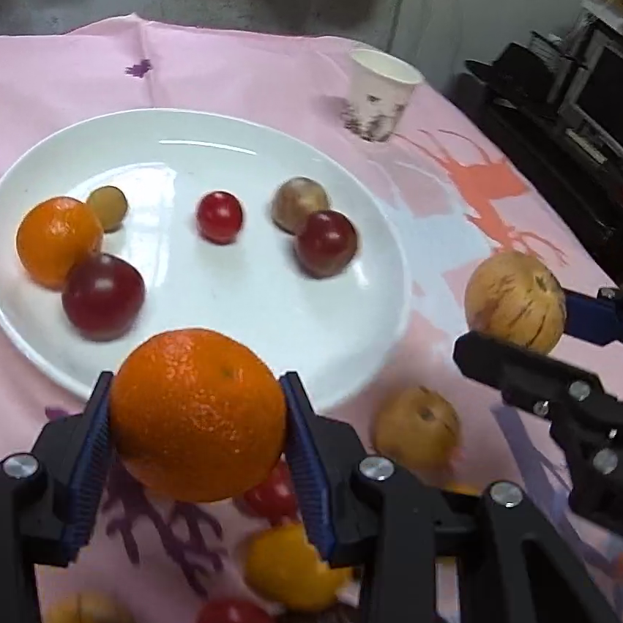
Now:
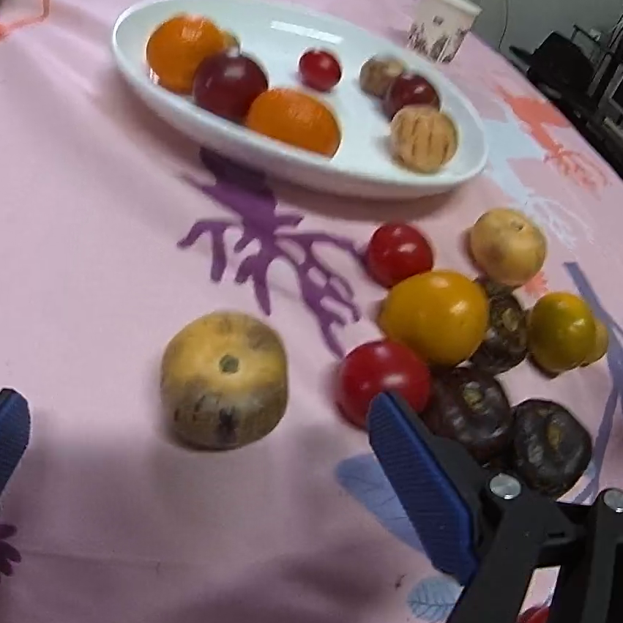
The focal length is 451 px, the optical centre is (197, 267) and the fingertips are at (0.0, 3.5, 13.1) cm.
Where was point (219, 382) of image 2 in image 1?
out of view
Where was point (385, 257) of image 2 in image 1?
[257, 500]
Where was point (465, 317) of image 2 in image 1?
[322, 579]
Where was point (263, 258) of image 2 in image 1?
[127, 519]
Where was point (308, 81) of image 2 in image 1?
[205, 235]
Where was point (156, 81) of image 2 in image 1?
[28, 276]
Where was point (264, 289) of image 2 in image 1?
[132, 541]
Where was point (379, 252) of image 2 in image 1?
[251, 496]
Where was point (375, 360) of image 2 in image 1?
[227, 619]
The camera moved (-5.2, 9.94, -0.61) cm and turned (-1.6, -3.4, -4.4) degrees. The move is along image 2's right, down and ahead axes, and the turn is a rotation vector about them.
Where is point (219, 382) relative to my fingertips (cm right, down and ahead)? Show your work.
In image 1: out of view, so can't triangulate
Depth by eye ≈ 12.0 cm
Right of the camera = (x − centre x) × depth ÷ focal length = (219 − 197) × 12.0 ÷ 451 = 0.6 cm
Down from the camera = (y − centre y) × depth ÷ focal length = (382 − 267) × 12.0 ÷ 451 = 3.1 cm
From the fingertips = (right, down, depth) − fingertips = (0.6, 3.1, 12.0) − (0.0, 3.5, 13.1) = (0.6, -0.4, -1.1) cm
Between the fingers? yes
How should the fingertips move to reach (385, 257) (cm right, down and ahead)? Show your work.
In image 1: (257, 500)
Lens distortion: too large to triangulate
Depth by eye ≈ 17.7 cm
Right of the camera ≈ 7.9 cm
Down from the camera ≈ -0.4 cm
From the fingertips = (right, down, depth) − fingertips = (7.9, -0.4, 17.7) − (0.0, 3.5, 13.1) = (7.9, -3.9, 4.6) cm
Between the fingers? no
